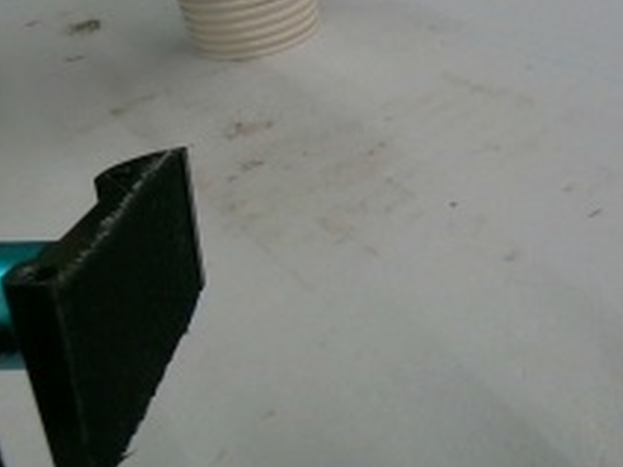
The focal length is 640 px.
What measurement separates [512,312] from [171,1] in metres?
0.358

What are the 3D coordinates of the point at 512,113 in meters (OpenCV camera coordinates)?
(0.079, -0.047, 0.242)

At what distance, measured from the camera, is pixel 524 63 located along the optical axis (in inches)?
10.79

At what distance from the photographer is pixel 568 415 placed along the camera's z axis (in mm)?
137

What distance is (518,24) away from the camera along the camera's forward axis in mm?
307

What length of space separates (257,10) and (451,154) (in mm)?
146

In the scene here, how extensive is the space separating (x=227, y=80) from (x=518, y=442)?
0.235 metres

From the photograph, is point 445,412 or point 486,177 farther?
point 486,177

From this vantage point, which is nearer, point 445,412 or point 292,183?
point 445,412

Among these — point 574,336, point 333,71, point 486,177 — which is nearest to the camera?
point 574,336

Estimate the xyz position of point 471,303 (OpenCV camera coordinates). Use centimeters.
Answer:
(4.3, 1.9, 16.9)

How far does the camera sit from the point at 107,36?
1.332 feet

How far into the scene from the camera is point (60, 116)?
32.1 cm

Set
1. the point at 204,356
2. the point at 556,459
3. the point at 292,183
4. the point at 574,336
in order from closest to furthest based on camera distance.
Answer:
1. the point at 556,459
2. the point at 574,336
3. the point at 204,356
4. the point at 292,183

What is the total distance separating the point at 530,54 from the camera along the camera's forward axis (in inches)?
10.95

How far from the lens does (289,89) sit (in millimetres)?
297

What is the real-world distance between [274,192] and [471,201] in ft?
0.231

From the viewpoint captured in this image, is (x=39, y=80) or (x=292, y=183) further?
(x=39, y=80)

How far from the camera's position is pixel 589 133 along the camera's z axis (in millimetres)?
220

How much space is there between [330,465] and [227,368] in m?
0.042

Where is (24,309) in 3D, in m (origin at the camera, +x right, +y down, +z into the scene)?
(-0.029, 0.008, 0.070)

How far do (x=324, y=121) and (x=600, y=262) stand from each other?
13.3cm

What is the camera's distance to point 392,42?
0.319 metres
